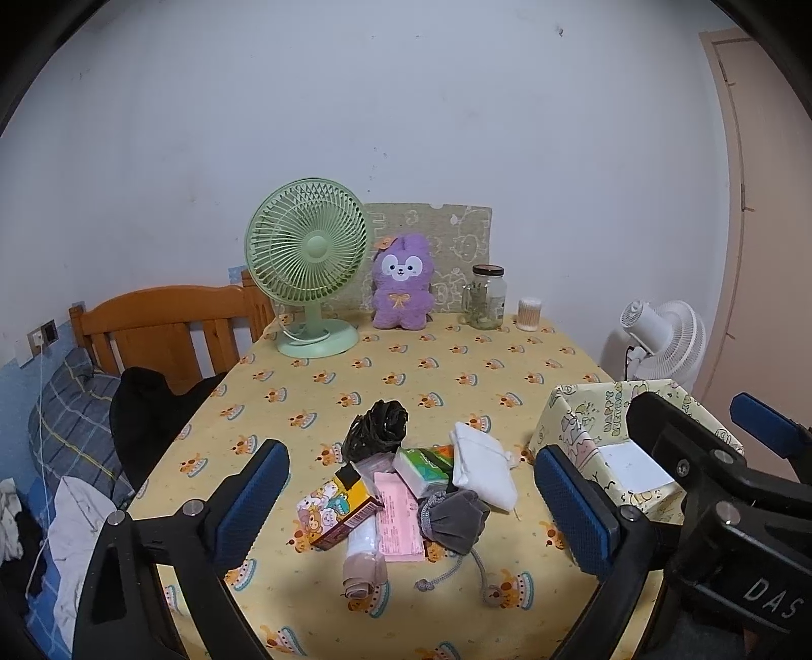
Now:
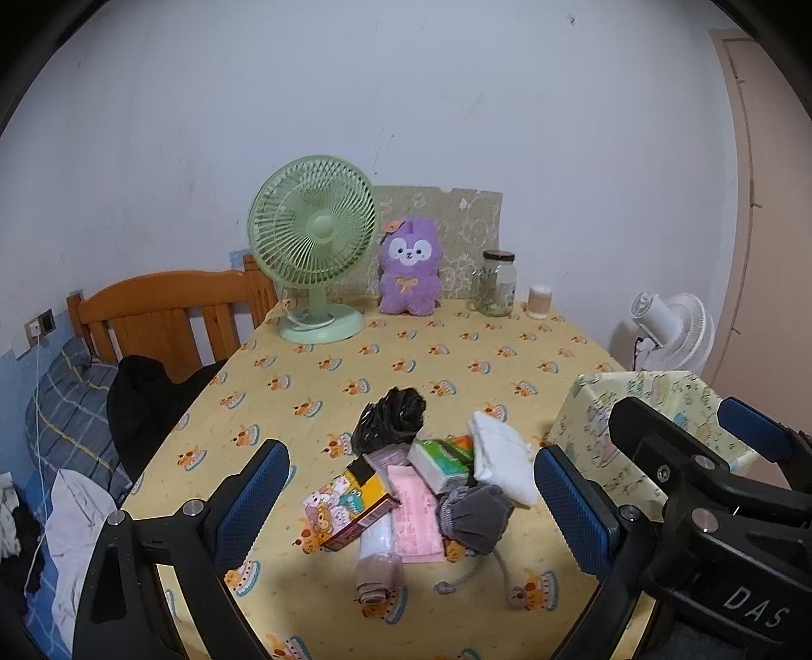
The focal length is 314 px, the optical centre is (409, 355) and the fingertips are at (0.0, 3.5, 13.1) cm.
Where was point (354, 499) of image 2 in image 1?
[341, 502]
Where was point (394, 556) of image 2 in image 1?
[377, 555]
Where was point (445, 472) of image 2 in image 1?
[426, 479]
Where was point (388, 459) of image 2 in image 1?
[376, 467]
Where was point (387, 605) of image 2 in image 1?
[371, 600]
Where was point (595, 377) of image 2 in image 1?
[571, 388]
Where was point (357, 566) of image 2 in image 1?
[344, 564]
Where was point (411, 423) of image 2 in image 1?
[394, 433]
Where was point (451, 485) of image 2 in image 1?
[431, 490]
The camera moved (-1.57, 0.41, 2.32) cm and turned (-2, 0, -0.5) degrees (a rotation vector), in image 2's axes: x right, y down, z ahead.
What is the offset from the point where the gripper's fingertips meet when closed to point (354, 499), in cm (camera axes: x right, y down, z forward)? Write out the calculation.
Same point in image 1: (341, 502)
Lens distortion: too large to triangulate
Depth ≈ 21.8 cm
Right of the camera ≈ -4.2 cm
Down from the camera ≈ 11.0 cm
From the fingertips = (right, down, depth) − fingertips = (-4.2, 11.0, 21.8) − (0.0, 3.5, 13.1) = (-4.2, 7.5, 8.7) cm
Between the fingers? no
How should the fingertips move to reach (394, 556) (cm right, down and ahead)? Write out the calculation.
Same point in image 1: (377, 555)
Lens distortion: too large to triangulate
Depth ≈ 19.7 cm
Right of the camera ≈ -1.1 cm
Down from the camera ≈ 14.9 cm
From the fingertips = (right, down, depth) − fingertips = (-1.1, 14.9, 19.7) − (0.0, 3.5, 13.1) = (-1.1, 11.4, 6.6) cm
Between the fingers? no
